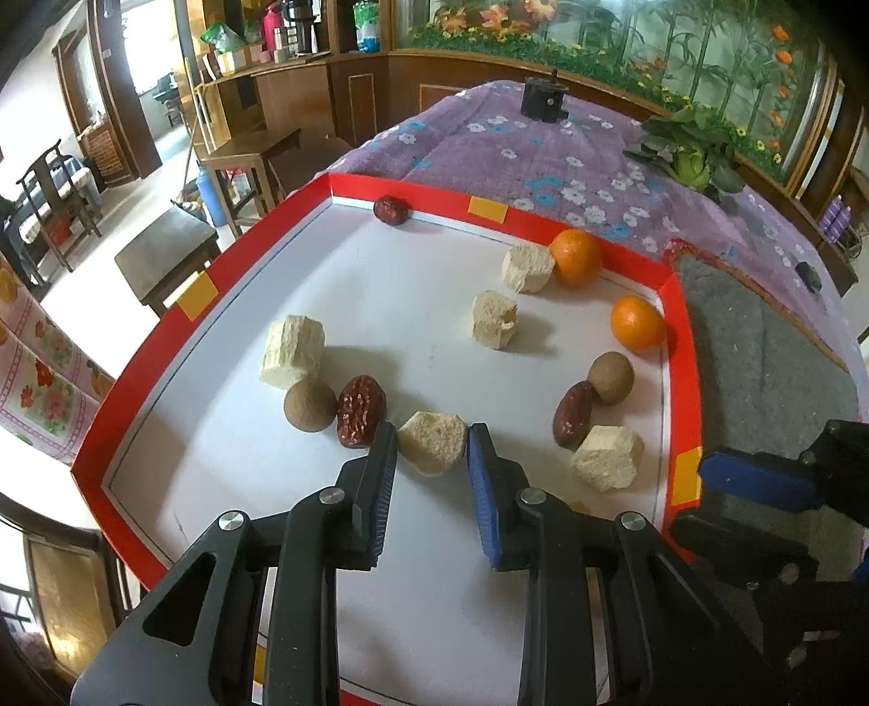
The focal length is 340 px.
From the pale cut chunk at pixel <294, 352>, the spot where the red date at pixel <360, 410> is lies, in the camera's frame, 0.03 metres to the right, 0.02 metres down and 0.00 metres back.
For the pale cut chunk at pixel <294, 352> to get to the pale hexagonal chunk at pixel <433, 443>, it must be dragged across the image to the right.
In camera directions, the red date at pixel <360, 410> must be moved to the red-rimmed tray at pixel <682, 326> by 0.17 metres to the right, 0.04 metres up and 0.03 metres forward.
